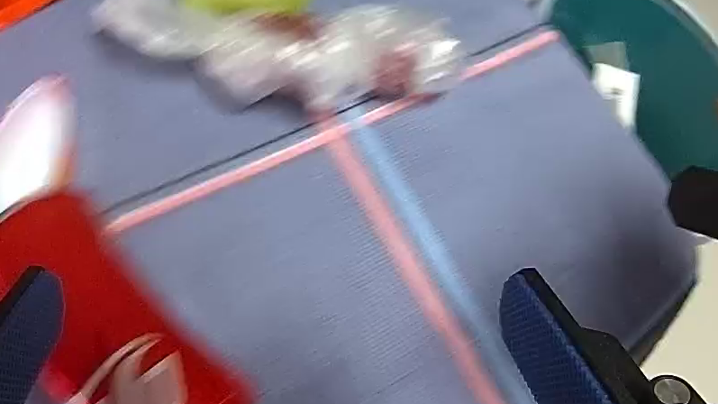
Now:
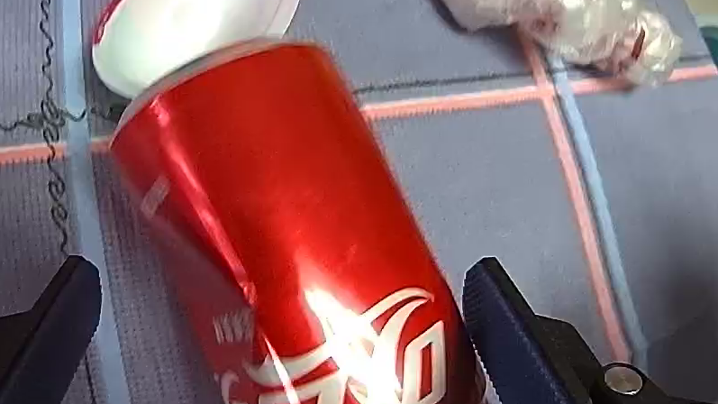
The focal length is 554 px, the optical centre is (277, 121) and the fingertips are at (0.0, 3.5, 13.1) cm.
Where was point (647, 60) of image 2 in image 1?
[424, 74]
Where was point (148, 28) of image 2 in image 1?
out of view
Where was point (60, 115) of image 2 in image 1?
out of view
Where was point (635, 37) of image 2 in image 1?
[403, 59]
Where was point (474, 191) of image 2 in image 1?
[273, 241]
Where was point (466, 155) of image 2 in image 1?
[257, 214]
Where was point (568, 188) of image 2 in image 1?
[367, 212]
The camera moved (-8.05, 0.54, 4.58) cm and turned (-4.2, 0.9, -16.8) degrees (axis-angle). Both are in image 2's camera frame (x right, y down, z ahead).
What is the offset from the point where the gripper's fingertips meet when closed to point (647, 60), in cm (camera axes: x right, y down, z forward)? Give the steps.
In image 1: (424, 74)
Lens distortion: too large to triangulate
Depth: about 17.9 cm
Right of the camera: about 14.3 cm
Down from the camera: about -2.4 cm
Offset = (right, down, depth) - fingertips = (14.3, -2.4, 17.9) - (0.0, 3.5, 13.1) = (14.3, -5.9, 4.8) cm
Between the fingers? no
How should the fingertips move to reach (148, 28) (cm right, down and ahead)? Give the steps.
In image 1: out of view, so can't triangulate
Depth: about 14.7 cm
Right of the camera: about -3.5 cm
Down from the camera: about -2.6 cm
Offset = (right, down, depth) - fingertips = (-3.5, -2.6, 14.7) - (0.0, 3.5, 13.1) = (-3.5, -6.1, 1.6) cm
Between the fingers? no
